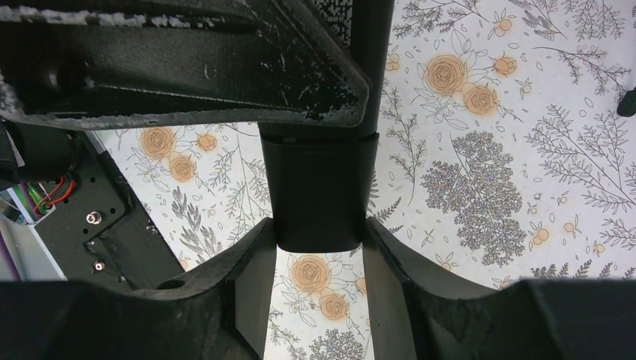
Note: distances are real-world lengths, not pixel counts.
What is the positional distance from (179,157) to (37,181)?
0.449 feet

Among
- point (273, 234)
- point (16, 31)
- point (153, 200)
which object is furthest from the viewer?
point (153, 200)

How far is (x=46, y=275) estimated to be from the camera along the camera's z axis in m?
0.364

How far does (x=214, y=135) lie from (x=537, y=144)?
318mm

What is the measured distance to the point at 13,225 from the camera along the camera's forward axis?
14.46 inches

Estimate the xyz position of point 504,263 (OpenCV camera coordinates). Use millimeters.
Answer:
(177, 77, 310)

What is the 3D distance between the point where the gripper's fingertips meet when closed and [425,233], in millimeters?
200

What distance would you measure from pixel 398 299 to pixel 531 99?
312 mm

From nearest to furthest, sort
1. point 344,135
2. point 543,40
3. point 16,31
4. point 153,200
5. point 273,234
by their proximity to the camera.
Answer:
point 16,31
point 344,135
point 273,234
point 543,40
point 153,200

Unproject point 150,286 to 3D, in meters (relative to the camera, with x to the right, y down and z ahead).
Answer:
(-0.186, 0.112, 0.350)

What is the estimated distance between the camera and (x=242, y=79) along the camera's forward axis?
78mm

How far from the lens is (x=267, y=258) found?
118 mm

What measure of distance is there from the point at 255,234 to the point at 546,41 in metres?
0.333

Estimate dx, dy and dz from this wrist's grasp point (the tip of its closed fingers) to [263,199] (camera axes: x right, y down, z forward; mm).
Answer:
(-58, -2, 185)

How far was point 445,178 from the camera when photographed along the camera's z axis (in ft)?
1.029

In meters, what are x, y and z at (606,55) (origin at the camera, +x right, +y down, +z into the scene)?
(0.262, -0.118, 0.295)

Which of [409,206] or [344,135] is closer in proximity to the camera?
[344,135]

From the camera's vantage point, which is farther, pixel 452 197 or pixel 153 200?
pixel 153 200

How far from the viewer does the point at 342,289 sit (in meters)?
0.328

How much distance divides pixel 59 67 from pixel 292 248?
0.100 meters

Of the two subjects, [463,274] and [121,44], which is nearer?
[121,44]

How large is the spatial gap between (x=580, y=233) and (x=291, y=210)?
0.310 meters

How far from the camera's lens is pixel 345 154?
11.6cm

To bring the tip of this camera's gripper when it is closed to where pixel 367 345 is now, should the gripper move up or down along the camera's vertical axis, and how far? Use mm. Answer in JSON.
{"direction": "down", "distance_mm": 146}

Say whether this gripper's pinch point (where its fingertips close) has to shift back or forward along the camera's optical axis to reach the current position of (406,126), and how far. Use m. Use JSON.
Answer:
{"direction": "forward", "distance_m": 0.167}

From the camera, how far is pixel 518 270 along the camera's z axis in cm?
30.9

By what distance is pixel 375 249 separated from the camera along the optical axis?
10.4 cm
